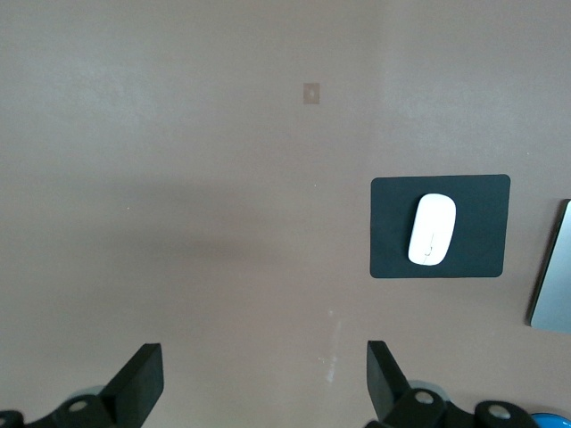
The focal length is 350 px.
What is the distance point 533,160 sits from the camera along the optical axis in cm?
50.5

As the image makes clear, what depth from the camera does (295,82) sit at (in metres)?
0.51

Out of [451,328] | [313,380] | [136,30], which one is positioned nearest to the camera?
[136,30]

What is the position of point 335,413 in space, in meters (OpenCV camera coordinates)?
(0.083, 0.349, 0.613)

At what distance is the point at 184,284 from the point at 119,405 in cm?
48.9

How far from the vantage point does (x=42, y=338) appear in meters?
0.63

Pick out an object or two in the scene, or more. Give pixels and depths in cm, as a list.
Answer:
- mouse (431, 229): 51.4 cm

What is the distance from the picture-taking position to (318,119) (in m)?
0.52

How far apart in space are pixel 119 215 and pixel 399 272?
0.47 metres

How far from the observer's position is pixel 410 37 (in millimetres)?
486

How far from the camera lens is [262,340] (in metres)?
0.59

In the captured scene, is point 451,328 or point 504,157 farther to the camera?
point 451,328

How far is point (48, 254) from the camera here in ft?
1.95

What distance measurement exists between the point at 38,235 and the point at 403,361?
660mm

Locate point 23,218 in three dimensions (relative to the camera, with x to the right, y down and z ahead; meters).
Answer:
(-0.451, 0.002, 0.584)

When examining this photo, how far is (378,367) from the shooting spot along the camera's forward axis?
0.417 ft

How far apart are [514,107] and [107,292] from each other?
0.71 metres

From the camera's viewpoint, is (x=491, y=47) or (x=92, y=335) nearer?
(x=491, y=47)
